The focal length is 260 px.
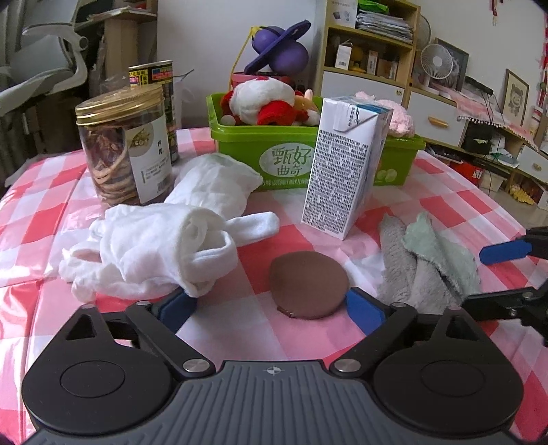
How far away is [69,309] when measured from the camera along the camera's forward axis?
0.422 feet

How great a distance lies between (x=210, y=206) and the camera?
16.2 cm

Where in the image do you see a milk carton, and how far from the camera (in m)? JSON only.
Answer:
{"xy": [343, 171], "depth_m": 0.170}

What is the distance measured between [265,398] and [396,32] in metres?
1.128

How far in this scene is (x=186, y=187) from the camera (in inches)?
6.73

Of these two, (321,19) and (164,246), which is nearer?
(164,246)

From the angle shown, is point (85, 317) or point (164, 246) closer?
point (85, 317)

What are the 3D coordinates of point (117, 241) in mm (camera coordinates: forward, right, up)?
(130, -91, -6)

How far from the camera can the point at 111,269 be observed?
13.0cm

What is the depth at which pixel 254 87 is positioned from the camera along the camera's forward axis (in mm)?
260

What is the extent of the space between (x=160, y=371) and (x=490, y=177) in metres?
1.664

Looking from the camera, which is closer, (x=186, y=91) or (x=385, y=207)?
(x=385, y=207)

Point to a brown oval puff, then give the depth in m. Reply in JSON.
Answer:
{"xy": [308, 284], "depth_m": 0.157}

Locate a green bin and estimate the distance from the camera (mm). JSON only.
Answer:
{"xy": [240, 151], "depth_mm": 215}

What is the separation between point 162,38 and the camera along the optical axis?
3.019ft

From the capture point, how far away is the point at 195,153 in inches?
12.46

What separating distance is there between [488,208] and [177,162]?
445 mm

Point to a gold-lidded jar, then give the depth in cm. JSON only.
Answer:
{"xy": [123, 147], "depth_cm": 17.0}

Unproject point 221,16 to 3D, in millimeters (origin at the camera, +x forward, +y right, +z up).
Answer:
(869, -243, 1007)

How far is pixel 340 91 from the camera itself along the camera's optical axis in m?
0.880

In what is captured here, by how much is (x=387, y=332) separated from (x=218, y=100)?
1.225 feet

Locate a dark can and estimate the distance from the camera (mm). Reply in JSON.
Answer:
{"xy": [161, 75], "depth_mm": 218}
